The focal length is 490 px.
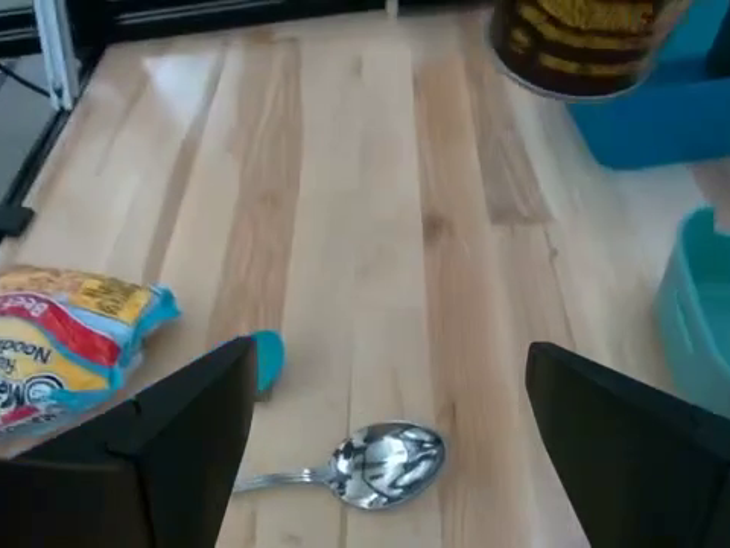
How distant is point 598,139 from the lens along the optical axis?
1.077ft

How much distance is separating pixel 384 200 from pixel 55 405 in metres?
0.23

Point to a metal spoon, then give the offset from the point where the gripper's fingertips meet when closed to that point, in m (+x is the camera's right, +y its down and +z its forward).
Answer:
(379, 460), offset (-0.001, 0.066, 0.116)

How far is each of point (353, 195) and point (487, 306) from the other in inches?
4.92

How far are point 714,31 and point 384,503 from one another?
40.5 cm

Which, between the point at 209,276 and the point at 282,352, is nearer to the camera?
the point at 282,352

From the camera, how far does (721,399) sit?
205 millimetres

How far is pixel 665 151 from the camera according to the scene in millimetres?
311

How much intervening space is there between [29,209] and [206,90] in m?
0.18

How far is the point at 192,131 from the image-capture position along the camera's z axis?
41.4 centimetres

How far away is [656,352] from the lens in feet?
0.85

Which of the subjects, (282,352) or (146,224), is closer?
(282,352)

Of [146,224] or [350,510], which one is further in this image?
[146,224]

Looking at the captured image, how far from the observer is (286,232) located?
13.30 inches

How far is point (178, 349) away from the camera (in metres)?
0.29

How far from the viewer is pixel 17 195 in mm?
391

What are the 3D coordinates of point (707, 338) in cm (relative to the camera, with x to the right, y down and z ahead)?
(13.7, 2.6, 20.0)

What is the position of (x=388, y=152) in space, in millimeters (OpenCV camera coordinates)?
(17, -90, 370)
